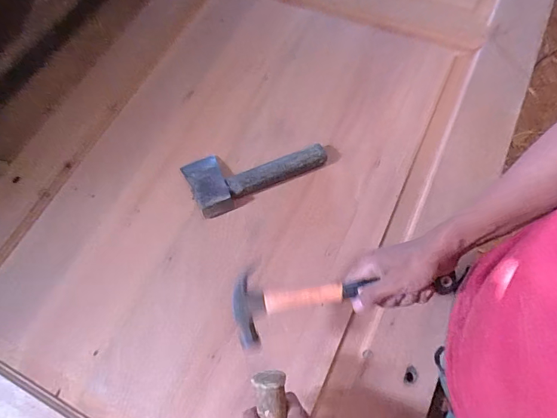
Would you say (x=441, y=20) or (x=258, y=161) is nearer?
(x=258, y=161)

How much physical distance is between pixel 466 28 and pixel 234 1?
575 mm

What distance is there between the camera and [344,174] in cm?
69.7

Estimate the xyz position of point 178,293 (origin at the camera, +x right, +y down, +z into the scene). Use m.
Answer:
(-0.160, 0.136, 0.624)

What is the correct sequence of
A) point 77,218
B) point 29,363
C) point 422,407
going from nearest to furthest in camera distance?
point 422,407
point 29,363
point 77,218

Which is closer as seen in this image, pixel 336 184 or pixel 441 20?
pixel 336 184

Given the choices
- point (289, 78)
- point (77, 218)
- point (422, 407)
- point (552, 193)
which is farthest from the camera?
point (289, 78)

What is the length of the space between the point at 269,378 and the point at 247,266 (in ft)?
0.690

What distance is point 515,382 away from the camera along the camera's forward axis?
27.8cm

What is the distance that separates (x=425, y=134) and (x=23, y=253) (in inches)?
29.83

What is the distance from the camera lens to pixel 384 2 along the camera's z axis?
3.047 feet

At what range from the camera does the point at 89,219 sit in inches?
27.39

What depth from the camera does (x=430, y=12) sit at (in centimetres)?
87.6

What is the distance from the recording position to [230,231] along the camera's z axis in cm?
65.9

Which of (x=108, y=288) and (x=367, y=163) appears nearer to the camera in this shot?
(x=108, y=288)

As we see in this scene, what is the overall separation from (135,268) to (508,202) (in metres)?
0.550

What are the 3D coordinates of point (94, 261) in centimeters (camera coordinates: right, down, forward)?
(-31.5, 9.0, 66.4)

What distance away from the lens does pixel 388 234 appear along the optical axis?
0.644 metres

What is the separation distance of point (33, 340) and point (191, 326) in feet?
0.842

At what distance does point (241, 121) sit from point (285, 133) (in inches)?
3.64

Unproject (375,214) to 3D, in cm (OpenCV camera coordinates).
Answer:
(16.5, 1.0, 66.2)

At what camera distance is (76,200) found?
710 millimetres

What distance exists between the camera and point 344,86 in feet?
2.626
